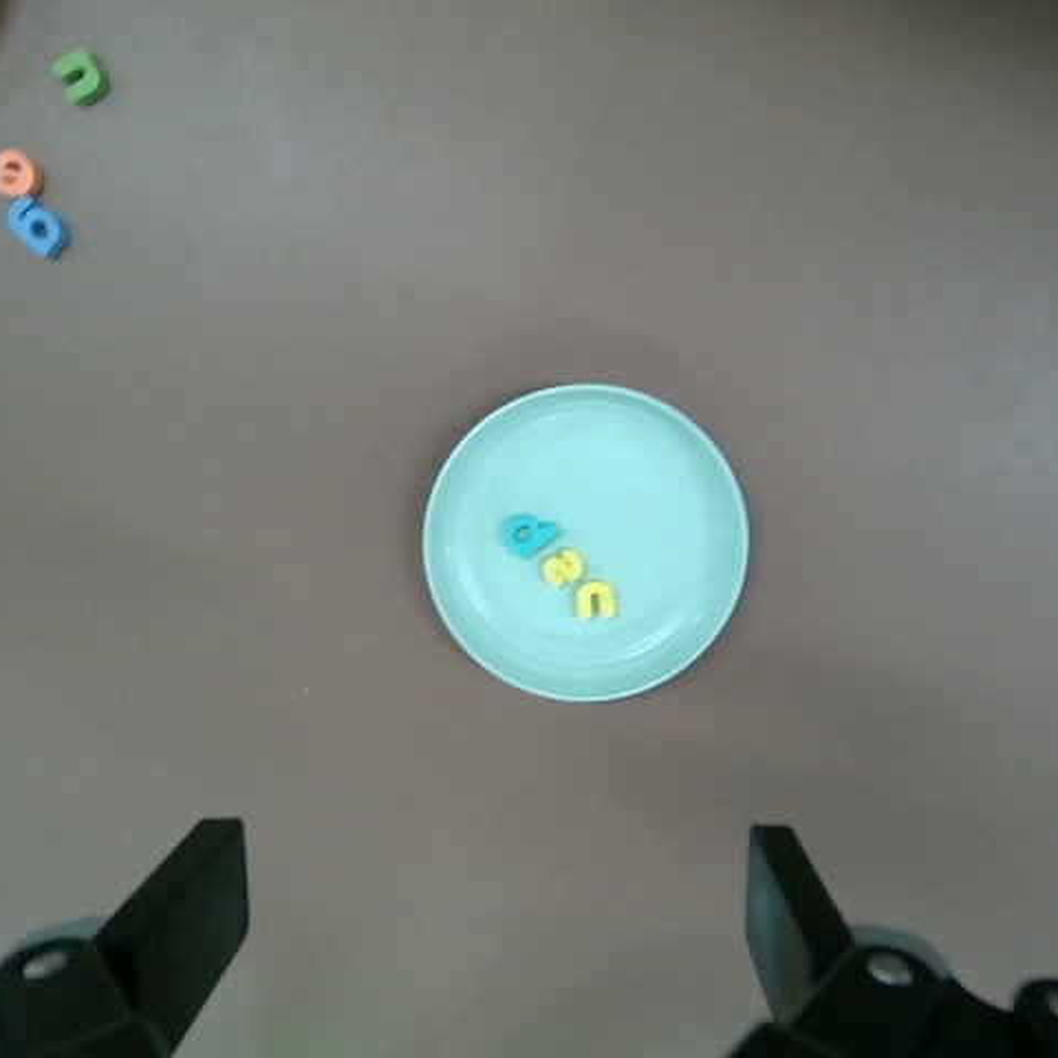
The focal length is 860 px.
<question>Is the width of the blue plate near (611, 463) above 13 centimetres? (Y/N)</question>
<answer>Y</answer>
